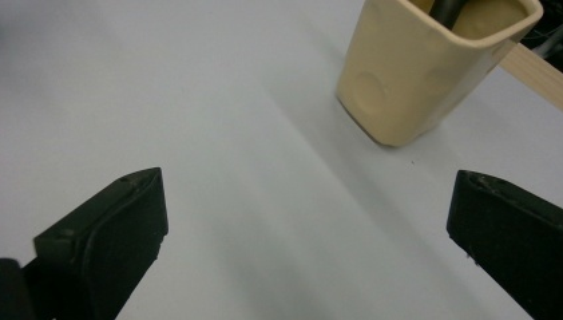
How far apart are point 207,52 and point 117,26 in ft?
0.327

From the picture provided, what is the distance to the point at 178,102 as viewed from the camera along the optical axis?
252 mm

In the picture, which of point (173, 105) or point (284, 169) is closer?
point (284, 169)

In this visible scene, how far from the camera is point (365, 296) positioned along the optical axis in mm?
189

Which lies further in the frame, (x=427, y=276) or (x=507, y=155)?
(x=507, y=155)

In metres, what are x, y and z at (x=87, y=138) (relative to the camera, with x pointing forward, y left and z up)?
(0.228, 0.153, 0.017)

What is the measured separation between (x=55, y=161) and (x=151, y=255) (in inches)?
7.64

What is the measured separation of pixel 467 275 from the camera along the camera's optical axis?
0.200 metres

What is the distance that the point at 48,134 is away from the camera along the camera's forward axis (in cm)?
22.8

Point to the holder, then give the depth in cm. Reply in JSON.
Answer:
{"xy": [428, 68], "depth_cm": 16.7}

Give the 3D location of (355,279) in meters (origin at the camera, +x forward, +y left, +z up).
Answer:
(0.193, -0.049, -0.080)

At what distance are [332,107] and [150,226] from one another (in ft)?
0.693

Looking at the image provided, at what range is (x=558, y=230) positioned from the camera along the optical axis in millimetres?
60

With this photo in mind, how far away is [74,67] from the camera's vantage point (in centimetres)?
26.2

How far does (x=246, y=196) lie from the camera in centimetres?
21.6

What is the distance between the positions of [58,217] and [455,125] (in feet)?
1.068

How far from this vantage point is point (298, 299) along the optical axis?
0.607 feet

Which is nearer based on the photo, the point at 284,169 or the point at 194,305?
the point at 194,305
